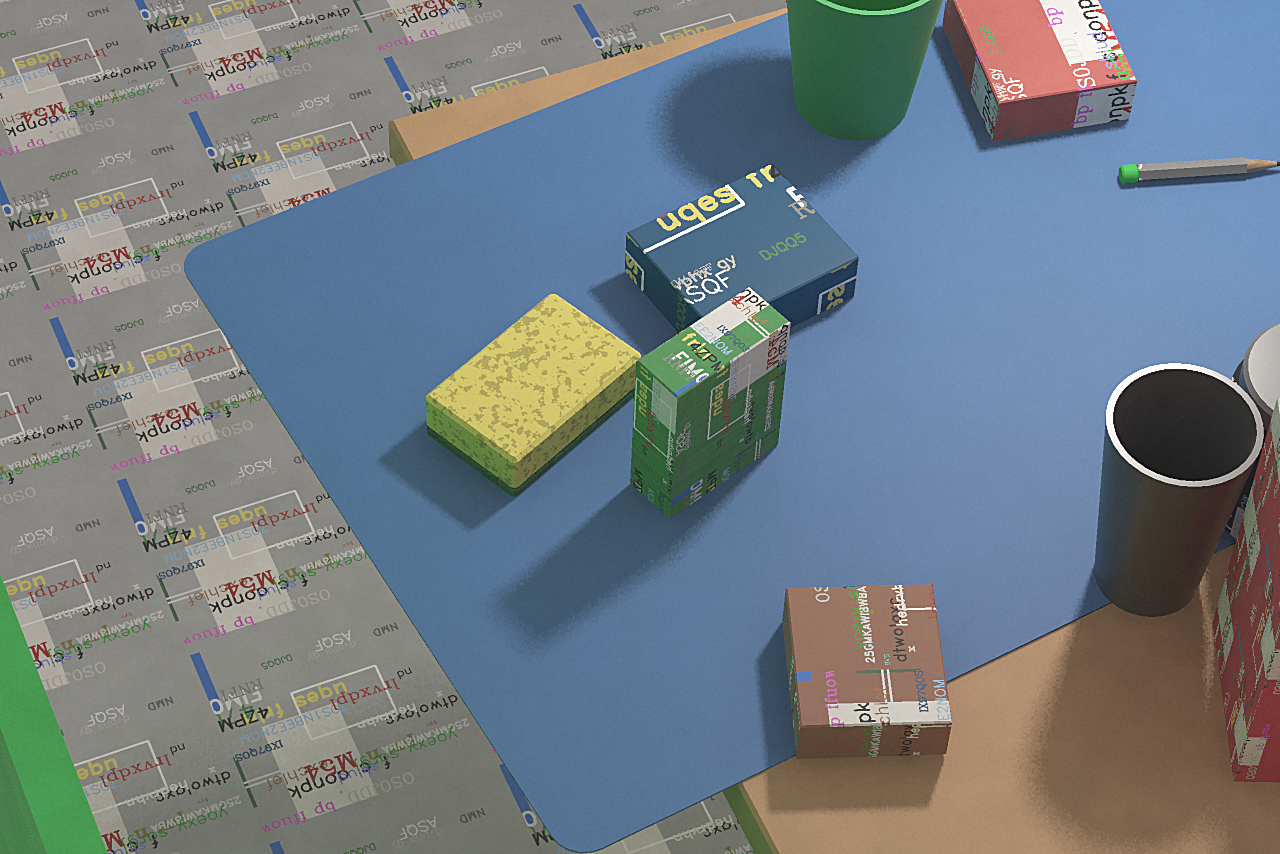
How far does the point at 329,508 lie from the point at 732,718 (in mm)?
969

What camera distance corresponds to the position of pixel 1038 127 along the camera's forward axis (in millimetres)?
1740

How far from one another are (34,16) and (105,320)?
1.112 ft

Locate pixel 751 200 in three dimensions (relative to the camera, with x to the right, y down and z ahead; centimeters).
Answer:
(5.6, -11.4, 166.8)

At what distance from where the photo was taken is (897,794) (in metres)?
1.49

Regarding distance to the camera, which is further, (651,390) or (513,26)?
(513,26)

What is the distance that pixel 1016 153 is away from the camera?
173.6 centimetres

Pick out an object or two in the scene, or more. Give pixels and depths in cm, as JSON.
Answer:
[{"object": "cup", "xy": [1158, 512], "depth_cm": 148.0}, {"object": "pencil", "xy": [1192, 169], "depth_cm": 172.2}]

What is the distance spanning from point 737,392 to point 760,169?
179 mm

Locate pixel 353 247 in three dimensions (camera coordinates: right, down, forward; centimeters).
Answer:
(-14.5, -9.1, 168.1)

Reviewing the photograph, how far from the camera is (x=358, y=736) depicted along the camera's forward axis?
2.31m

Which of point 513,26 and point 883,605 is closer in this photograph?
point 883,605

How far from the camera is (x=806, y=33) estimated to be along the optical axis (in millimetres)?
1684

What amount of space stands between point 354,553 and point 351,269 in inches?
30.07

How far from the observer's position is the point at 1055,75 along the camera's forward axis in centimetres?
173.1

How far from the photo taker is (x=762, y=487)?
1.59m

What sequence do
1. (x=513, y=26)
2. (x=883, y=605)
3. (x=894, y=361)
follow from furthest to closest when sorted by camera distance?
(x=513, y=26)
(x=894, y=361)
(x=883, y=605)

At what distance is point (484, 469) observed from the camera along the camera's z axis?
158.8cm
